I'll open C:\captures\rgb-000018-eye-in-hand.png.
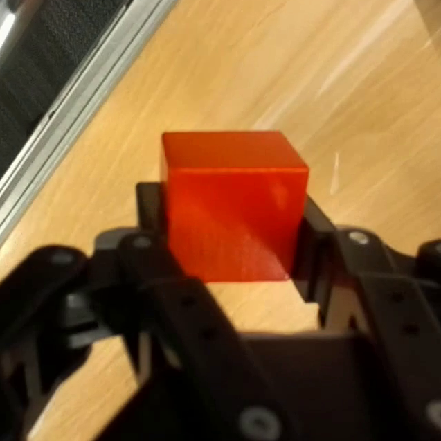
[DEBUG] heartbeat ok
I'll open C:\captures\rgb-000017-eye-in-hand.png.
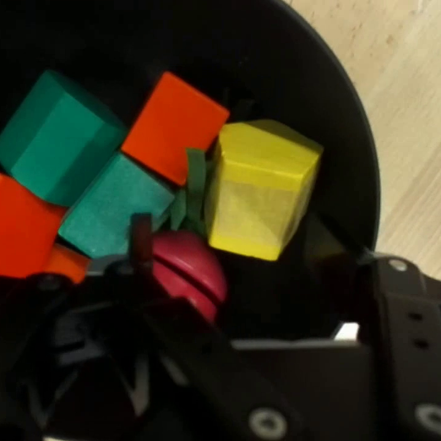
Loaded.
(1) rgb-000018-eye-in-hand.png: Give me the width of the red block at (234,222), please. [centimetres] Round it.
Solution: 4 cm
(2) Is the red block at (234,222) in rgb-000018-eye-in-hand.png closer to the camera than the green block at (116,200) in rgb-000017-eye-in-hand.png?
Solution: yes
